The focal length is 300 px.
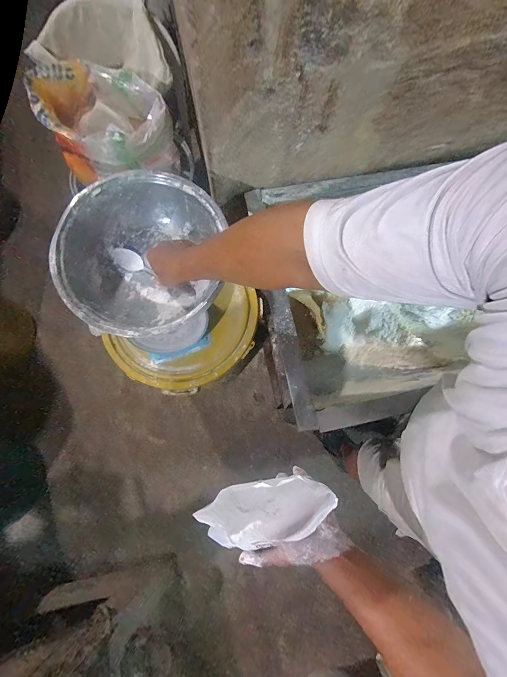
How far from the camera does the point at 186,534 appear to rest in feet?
4.15

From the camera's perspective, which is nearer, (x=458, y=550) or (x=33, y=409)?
(x=458, y=550)

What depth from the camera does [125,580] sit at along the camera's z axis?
3.645ft

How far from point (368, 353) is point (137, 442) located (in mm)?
1046

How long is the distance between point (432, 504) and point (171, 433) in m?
1.20

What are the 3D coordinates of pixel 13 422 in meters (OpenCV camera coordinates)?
(-0.890, 0.311, 1.097)

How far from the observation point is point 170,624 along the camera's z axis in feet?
3.51

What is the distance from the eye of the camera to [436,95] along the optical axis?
0.56 meters

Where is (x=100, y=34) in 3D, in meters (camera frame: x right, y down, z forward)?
(-0.407, -0.810, 0.791)

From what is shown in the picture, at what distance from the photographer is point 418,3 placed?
16.50 inches

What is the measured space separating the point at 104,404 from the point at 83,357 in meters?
0.23

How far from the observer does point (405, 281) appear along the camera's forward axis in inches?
9.77

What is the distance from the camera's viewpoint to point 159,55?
809 millimetres

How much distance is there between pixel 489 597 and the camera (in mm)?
208

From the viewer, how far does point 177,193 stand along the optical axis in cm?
56.5

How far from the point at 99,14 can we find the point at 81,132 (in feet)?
0.94

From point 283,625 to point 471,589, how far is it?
131.3 cm

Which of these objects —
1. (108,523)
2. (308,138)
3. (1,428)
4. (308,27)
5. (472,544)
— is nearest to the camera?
(472,544)

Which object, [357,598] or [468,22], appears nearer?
[357,598]

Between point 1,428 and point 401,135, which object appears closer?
point 401,135

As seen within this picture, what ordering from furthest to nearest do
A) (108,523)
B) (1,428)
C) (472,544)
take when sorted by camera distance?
(108,523) → (1,428) → (472,544)

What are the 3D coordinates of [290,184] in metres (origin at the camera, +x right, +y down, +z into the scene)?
(0.082, -0.340, 0.655)

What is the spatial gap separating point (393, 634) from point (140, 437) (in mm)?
1185
